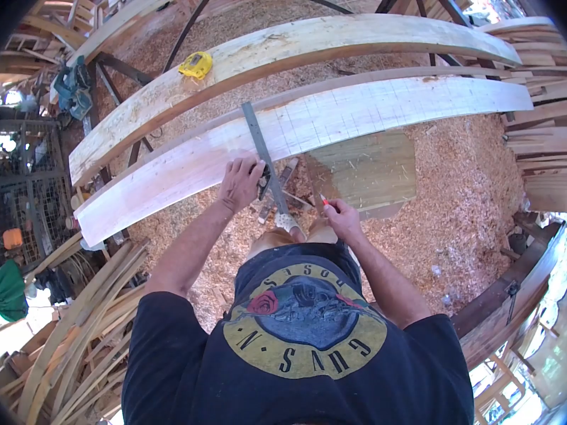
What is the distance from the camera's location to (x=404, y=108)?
487mm

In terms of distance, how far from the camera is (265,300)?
313 millimetres

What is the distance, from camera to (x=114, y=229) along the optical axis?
0.56m

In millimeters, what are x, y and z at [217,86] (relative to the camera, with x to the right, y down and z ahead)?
(-173, -334, 487)

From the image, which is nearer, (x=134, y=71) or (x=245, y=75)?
(x=245, y=75)

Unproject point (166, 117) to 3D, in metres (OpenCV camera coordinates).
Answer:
(-0.338, -0.280, 0.523)

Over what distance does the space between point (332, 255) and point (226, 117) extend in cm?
48.0

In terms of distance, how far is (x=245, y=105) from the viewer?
49.9 cm

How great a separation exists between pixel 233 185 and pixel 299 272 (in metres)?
0.25

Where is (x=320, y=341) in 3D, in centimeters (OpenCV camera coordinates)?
(4.6, 16.1, 23.7)

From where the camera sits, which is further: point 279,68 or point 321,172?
point 321,172

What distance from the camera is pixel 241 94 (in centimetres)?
124.0

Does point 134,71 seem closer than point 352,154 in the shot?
No

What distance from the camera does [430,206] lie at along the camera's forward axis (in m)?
1.26

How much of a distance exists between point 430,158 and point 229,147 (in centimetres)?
140.0

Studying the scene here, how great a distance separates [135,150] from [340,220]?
3.300ft

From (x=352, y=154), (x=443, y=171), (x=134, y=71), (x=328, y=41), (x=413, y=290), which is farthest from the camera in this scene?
(x=443, y=171)

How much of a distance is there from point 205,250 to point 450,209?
5.182 ft

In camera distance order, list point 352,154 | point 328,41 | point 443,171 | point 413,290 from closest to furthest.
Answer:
point 413,290
point 328,41
point 352,154
point 443,171

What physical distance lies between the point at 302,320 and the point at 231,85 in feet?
1.88

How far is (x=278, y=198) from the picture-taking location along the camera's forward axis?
54.0 centimetres

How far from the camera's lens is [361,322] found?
9.76 inches

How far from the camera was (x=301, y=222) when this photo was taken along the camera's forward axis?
1.41 m
